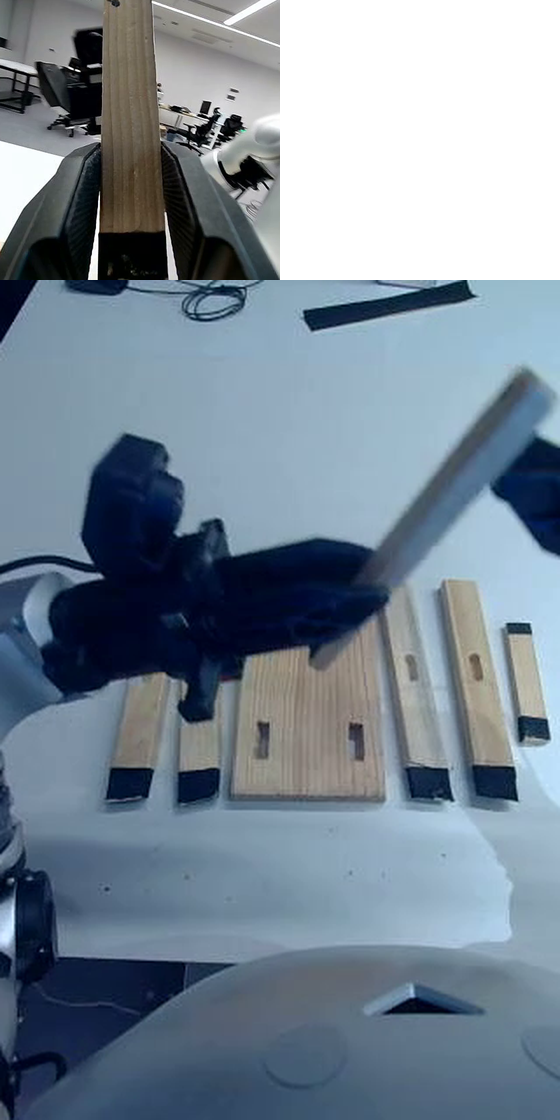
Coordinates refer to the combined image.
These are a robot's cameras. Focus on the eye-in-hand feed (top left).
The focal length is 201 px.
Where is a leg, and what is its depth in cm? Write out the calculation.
Location: (132, 113)
Edge pixels: (101, 135), (158, 135)
Size in the image = 158 - 101 = 57 px
True size ~ 2.8 cm
Depth = focal length * true size / size in the image = 201 * 2.8 / 57 = 9.9 cm
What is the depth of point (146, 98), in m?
0.103
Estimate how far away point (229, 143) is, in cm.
35.0
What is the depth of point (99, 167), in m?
0.094
